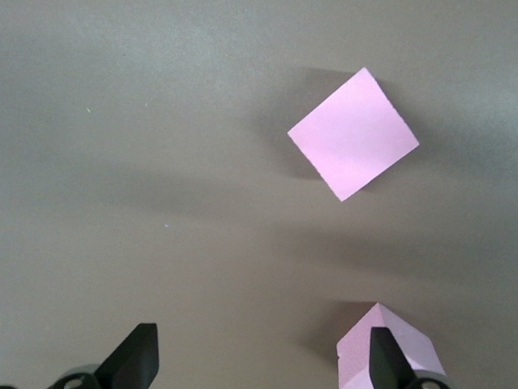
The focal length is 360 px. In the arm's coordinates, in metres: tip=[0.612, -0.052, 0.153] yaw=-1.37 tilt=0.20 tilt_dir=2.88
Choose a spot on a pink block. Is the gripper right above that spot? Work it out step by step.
Pink block: pixel (355, 135)
Spot straight below the gripper: (291, 232)
Offset right in the picture ≈ 0.047 m
Offset up in the picture ≈ 0.086 m
Picture right, in the arm's axes = (cos(yaw), sin(yaw)) = (cos(-1.37), sin(-1.37)) = (0.199, -0.980)
Picture up, in the arm's axes = (-sin(yaw), cos(yaw)) = (0.980, 0.199)
Move = offset right × picture right + offset up × picture up = 0.047 × (0.199, -0.980) + 0.086 × (0.980, 0.199) = (0.094, -0.029) m
New position = tip + move = (0.612, -0.052) + (0.094, -0.029) = (0.706, -0.081) m
Length of the move = √(0.094² + (-0.029)²) = 0.098 m
Lined up (within 0.02 m)? 0.098 ≥ 0.02, so no
